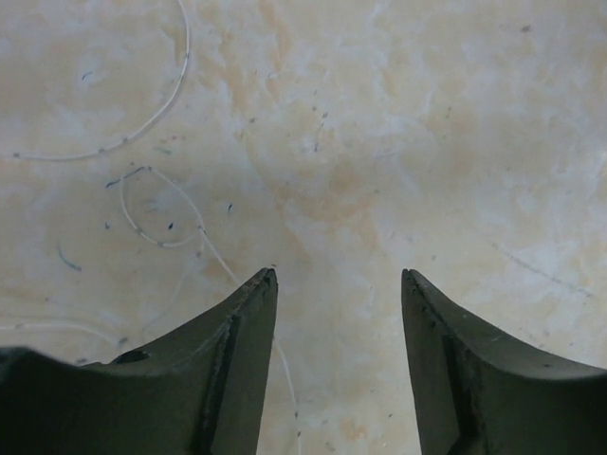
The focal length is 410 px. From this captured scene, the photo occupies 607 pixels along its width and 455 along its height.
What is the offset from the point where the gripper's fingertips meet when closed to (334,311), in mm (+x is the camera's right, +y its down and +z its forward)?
(5, 28, 81)

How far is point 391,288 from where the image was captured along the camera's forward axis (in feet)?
0.75

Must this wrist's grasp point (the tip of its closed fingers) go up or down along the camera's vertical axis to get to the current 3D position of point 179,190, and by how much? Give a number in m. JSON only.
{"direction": "up", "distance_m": 0.041}

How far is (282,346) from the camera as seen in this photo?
22.8 centimetres

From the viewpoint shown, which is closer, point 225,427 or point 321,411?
point 225,427

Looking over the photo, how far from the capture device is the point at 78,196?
24.2 cm

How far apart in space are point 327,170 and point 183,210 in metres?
0.09

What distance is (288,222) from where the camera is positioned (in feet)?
0.78

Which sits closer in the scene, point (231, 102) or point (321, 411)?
point (321, 411)

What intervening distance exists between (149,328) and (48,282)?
0.06 metres

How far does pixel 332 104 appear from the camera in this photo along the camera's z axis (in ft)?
0.80

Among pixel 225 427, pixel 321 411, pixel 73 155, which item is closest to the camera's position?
pixel 225 427

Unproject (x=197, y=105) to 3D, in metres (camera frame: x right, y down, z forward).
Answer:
(-0.061, -0.072, 0.246)

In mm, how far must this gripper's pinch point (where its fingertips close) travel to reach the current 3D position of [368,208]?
96

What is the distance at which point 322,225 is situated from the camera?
0.23 m

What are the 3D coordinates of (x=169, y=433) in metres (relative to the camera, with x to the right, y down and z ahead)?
(-0.021, 0.033, 0.067)

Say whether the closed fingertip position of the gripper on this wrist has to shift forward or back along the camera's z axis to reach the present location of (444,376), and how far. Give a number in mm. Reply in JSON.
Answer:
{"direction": "back", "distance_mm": 54}

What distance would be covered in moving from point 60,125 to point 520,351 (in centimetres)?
26.3

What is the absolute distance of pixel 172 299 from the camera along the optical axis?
233 mm

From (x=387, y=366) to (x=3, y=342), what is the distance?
0.683 ft

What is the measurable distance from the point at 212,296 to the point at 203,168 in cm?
7.3

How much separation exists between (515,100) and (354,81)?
101 millimetres

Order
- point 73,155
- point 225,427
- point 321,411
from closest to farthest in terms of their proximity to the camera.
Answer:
point 225,427, point 321,411, point 73,155

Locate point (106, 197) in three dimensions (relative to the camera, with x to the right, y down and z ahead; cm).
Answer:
(-11.0, -1.7, 24.1)

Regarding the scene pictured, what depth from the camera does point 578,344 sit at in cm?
22.3

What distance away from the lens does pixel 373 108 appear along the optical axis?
0.24 meters

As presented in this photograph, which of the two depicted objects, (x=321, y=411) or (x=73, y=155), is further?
(x=73, y=155)
